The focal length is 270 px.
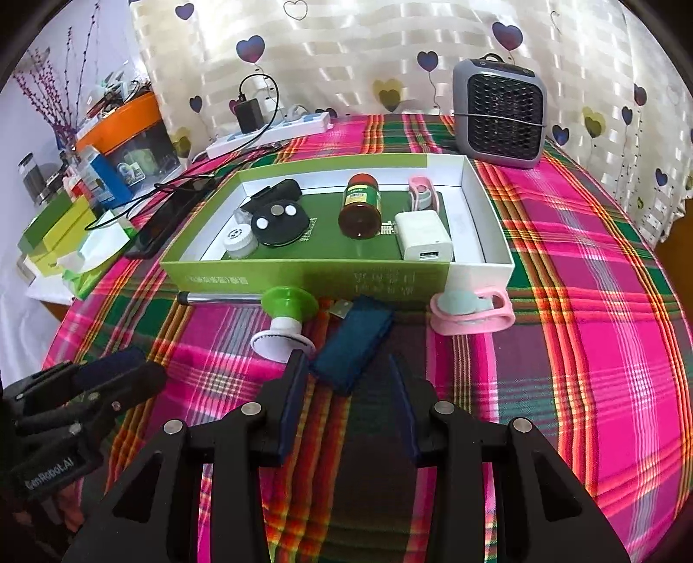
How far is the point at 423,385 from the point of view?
0.296ft

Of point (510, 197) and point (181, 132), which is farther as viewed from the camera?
point (181, 132)

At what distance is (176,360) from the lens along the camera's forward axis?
15.4 cm

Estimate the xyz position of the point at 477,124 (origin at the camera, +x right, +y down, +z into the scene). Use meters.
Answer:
(0.148, -0.186, 0.228)

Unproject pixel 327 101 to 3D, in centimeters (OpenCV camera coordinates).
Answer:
(-3.7, -39.1, 45.0)

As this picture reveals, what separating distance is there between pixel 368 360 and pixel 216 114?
0.653 m

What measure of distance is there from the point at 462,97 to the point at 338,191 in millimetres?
181

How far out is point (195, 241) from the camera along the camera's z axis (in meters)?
0.208

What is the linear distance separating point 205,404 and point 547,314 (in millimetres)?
216

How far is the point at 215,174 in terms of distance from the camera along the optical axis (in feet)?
1.220

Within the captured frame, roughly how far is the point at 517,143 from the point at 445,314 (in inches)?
10.06

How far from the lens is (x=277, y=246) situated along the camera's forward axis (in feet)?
0.669

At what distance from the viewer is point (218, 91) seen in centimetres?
42.9

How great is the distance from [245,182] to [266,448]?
0.905ft

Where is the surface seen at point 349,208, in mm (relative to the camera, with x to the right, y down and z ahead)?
(3, -57, 178)

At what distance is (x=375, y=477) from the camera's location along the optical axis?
0.098 metres

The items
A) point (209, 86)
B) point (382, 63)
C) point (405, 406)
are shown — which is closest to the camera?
point (405, 406)

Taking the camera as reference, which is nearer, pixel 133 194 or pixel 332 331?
pixel 332 331

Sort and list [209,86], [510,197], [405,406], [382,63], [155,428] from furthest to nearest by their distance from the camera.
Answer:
[209,86] > [382,63] > [510,197] > [155,428] > [405,406]

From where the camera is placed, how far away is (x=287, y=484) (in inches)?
3.92

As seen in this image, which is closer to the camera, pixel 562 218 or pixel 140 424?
pixel 140 424

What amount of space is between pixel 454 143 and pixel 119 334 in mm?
455

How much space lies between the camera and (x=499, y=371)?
119 mm
